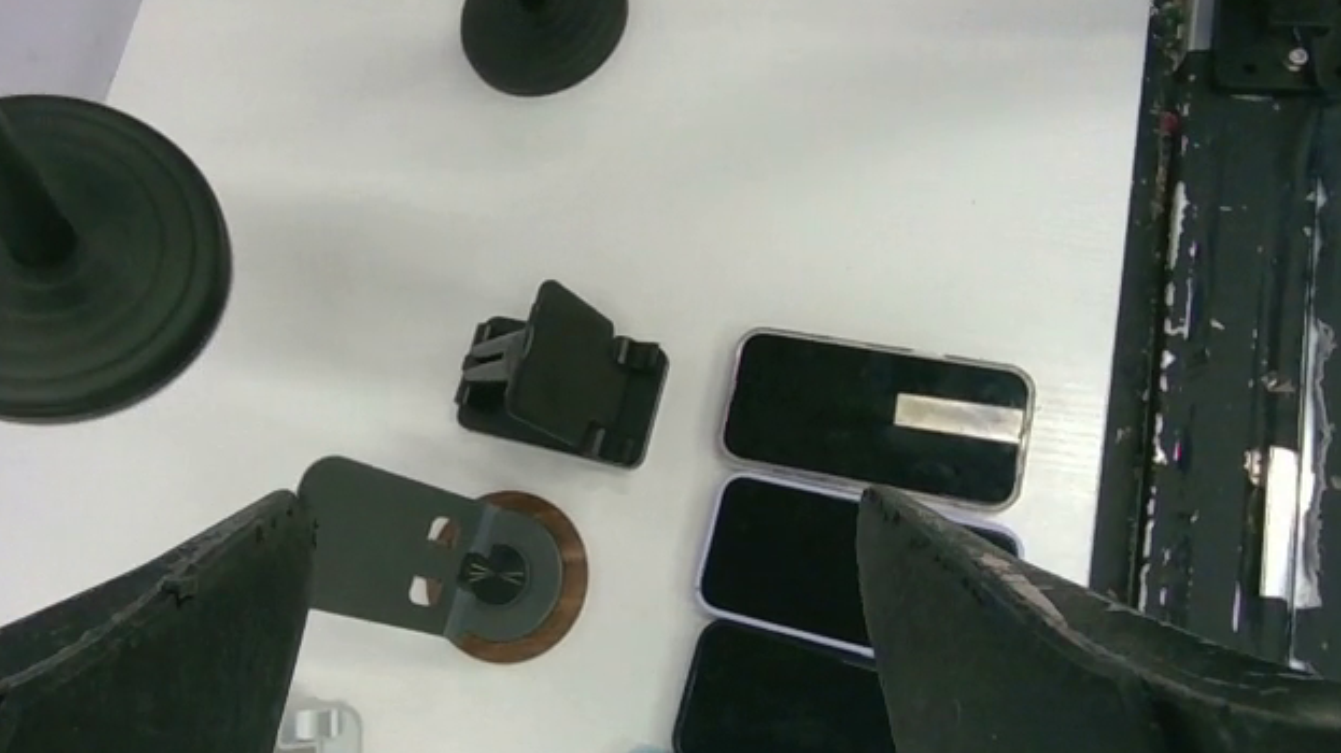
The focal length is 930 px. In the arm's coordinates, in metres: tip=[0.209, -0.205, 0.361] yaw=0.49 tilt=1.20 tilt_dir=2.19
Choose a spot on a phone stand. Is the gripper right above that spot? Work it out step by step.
Phone stand: pixel (562, 381)
Going straight down, the gripper lands at: (802, 616)
Gap right in the picture ≈ -0.101 m
Gap up in the picture ≈ 0.112 m
Picture right, in the arm's axes = (cos(yaw), sin(yaw)) = (cos(0.49), sin(0.49)) = (0.882, 0.471)
Picture up, in the arm's axes = (-sin(yaw), cos(yaw)) = (-0.471, 0.882)
Move = gap right × picture right + gap up × picture up = -0.101 × (0.882, 0.471) + 0.112 × (-0.471, 0.882) = (-0.142, 0.051) m
New position = tip + move = (0.209, -0.205) + (-0.142, 0.051) = (0.067, -0.154) m
Length of the move = √((-0.142)² + 0.051²) = 0.151 m
Lined up (within 0.02 m)? 0.151 ≥ 0.02, so no
